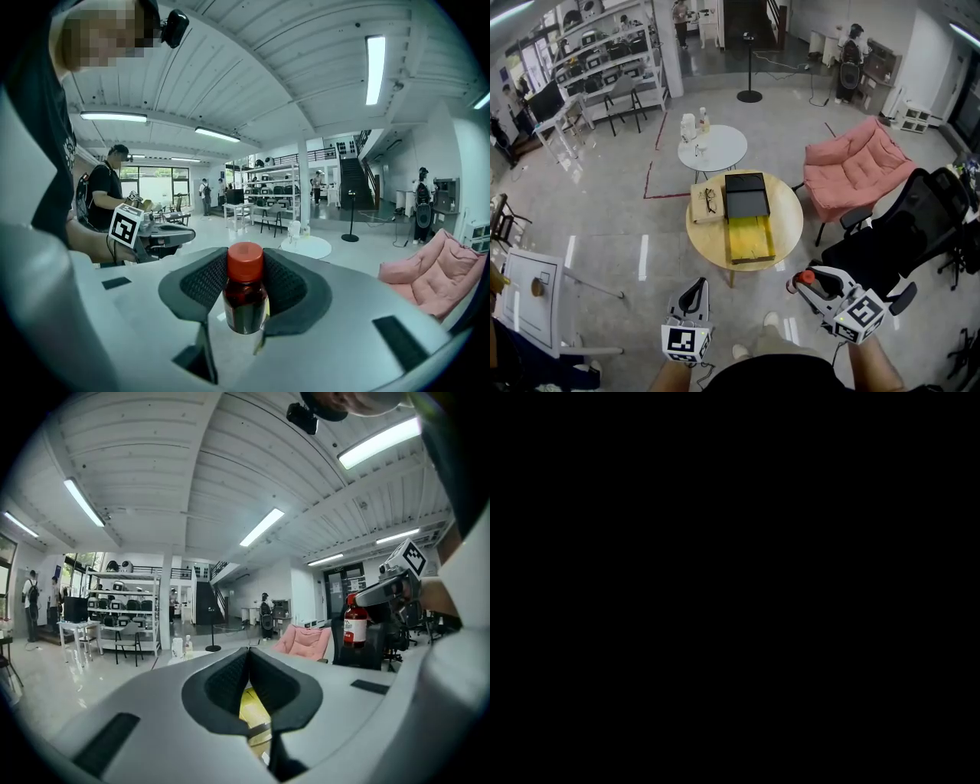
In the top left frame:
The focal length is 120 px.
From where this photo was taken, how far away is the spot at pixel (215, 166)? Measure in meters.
5.34
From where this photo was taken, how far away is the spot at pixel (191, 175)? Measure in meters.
5.08
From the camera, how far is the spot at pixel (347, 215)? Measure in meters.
2.95
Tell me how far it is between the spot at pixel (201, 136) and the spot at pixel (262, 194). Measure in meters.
2.68
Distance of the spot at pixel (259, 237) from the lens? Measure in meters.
2.86
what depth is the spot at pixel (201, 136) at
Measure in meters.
3.26
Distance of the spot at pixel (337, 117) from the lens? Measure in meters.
2.09
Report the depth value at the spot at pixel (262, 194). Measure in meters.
3.75
